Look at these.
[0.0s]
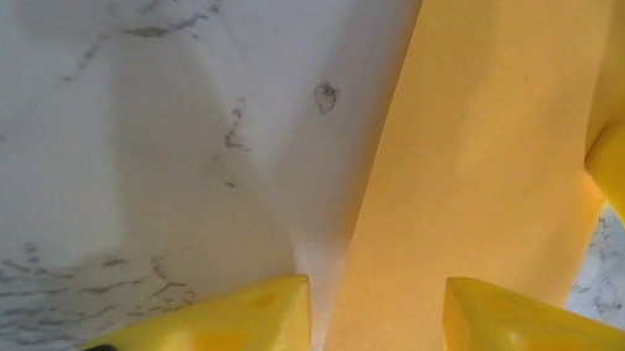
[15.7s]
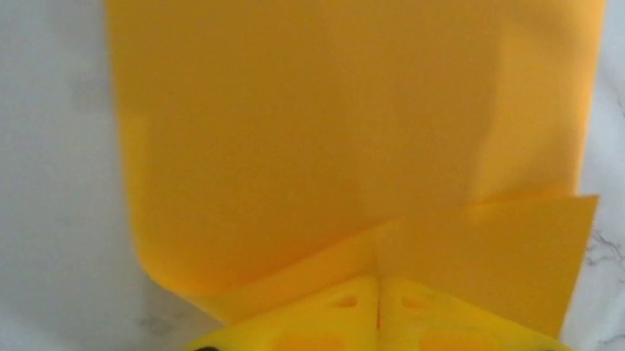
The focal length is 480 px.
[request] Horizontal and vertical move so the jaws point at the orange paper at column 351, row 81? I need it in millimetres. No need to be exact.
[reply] left 5, up 43
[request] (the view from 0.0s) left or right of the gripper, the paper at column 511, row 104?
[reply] right
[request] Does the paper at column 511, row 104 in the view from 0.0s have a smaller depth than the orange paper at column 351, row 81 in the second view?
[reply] No.
